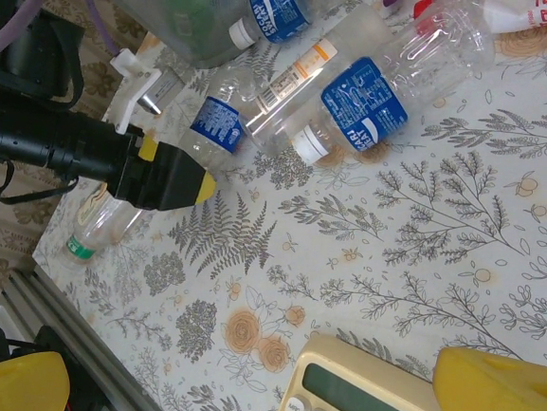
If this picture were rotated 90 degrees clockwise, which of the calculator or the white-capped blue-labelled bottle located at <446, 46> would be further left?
The calculator
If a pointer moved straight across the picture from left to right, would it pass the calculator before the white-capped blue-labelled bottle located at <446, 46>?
Yes
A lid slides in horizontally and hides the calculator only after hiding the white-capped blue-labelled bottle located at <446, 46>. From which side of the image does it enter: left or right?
Right
